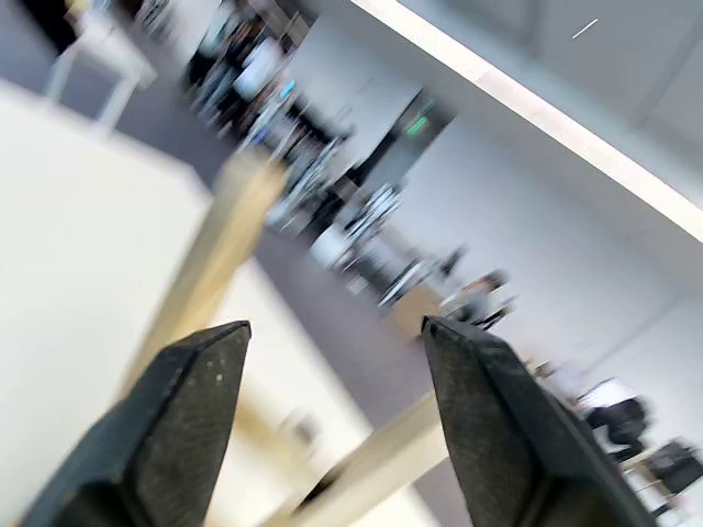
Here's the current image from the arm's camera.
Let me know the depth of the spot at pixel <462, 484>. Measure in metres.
Its depth is about 0.076 m.

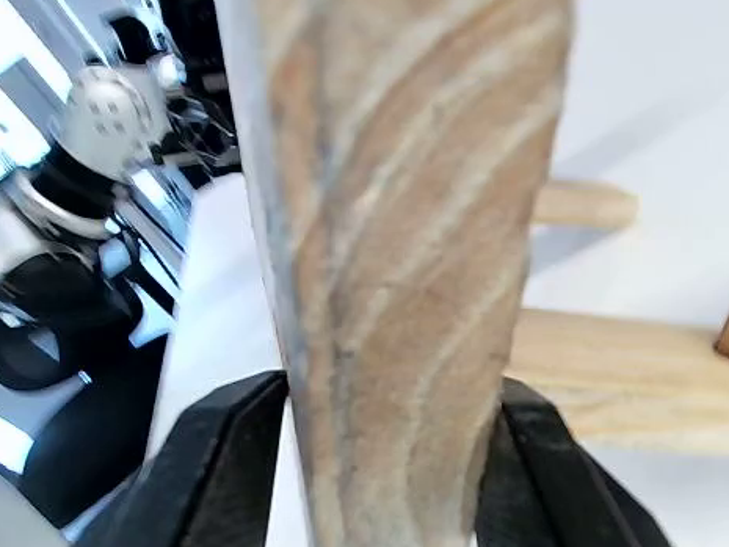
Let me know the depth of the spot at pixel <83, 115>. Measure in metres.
Its depth is about 0.336 m.

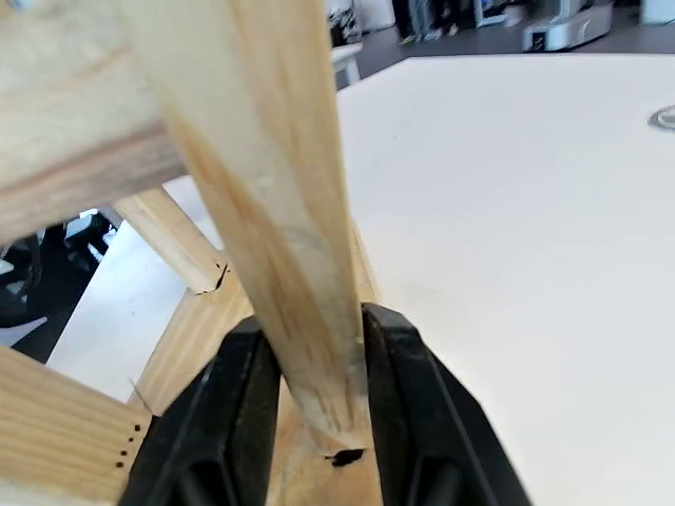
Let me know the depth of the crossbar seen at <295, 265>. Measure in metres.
Its depth is about 0.065 m.

